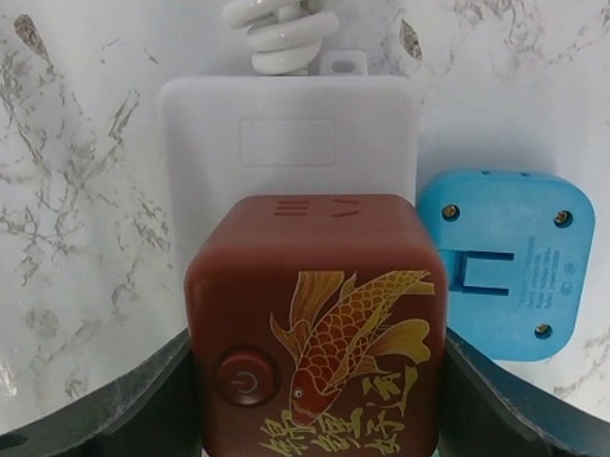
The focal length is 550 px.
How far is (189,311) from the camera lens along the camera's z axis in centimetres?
11.6

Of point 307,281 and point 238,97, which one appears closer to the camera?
point 307,281

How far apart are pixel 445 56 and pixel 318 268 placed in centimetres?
11.2

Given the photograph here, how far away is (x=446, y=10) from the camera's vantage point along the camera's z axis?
18.4 cm

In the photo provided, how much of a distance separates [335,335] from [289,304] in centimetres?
1.2

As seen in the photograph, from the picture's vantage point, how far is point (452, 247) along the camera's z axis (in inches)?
7.06

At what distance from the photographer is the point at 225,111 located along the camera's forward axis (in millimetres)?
167

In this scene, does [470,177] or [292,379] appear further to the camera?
[470,177]

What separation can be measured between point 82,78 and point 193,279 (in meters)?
0.115

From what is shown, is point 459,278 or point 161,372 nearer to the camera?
point 161,372

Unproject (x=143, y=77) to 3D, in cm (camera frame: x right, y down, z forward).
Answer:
(-5.6, -5.2, 19.3)

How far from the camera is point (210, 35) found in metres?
0.189

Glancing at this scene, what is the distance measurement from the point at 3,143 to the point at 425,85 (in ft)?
0.498

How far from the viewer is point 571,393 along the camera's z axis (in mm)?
217

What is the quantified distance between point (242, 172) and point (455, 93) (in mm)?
80

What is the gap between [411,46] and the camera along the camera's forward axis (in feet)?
0.614

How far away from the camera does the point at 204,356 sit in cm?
11.7

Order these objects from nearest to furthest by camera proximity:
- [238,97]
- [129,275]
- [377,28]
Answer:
1. [238,97]
2. [377,28]
3. [129,275]

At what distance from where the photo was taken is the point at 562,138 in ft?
0.631

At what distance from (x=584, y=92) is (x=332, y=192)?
0.323 feet

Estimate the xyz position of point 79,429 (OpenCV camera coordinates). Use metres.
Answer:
(-0.034, 0.030, 0.080)

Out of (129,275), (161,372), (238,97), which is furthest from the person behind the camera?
(129,275)

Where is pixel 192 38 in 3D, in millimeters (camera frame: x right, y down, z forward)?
(-38, -64, 189)
